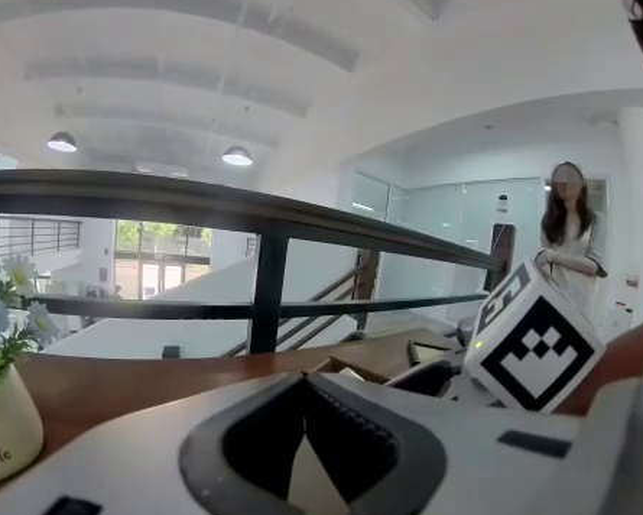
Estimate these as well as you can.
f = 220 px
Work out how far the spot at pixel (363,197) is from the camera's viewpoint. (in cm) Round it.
about 409 cm
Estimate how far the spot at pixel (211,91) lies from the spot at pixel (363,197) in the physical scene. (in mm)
about 3380 mm
